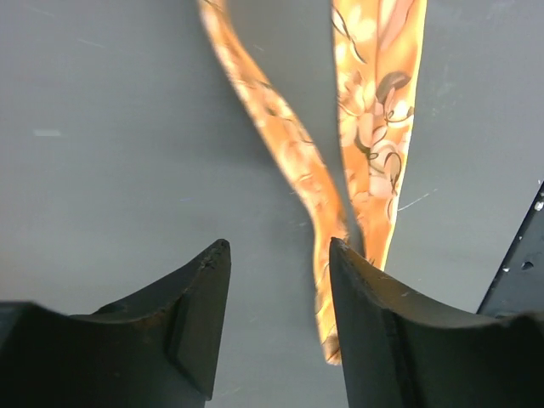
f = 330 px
How far apart sideways are the gripper tips and the fabric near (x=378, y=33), and in what direction? -> Right: 4.6 cm
How far must you still advance to be level with the fabric? -> 7.9 cm
